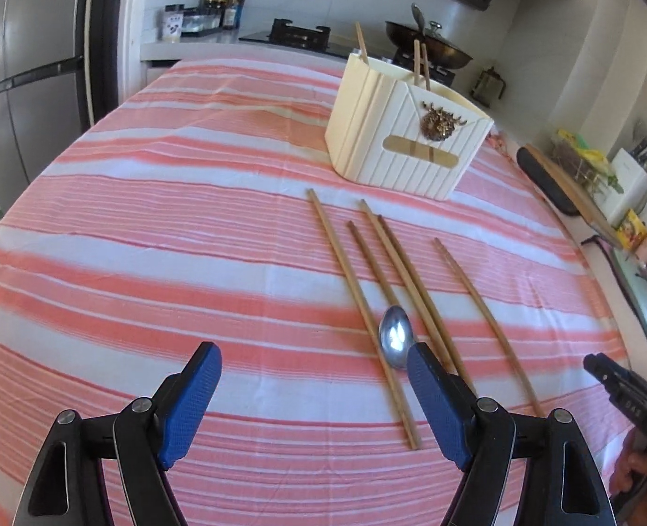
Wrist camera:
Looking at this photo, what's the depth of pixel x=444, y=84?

Around 30.5 inches.

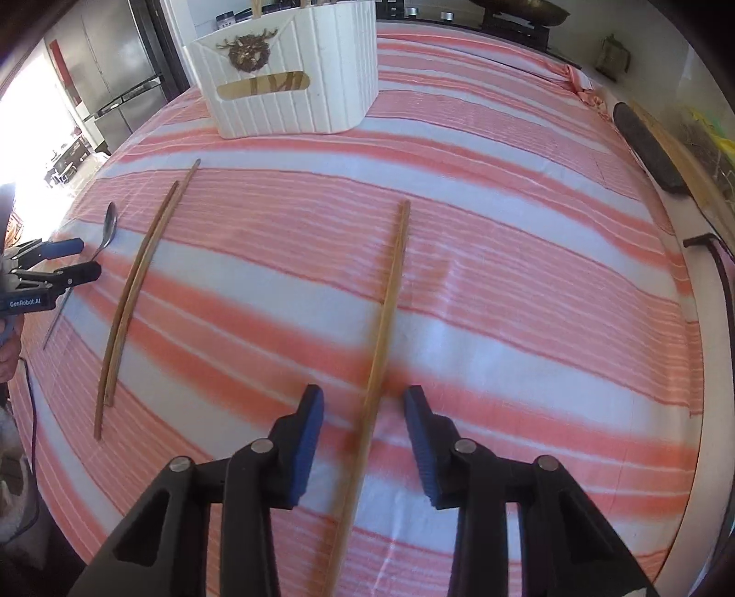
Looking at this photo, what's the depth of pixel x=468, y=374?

Around 4.9 inches.

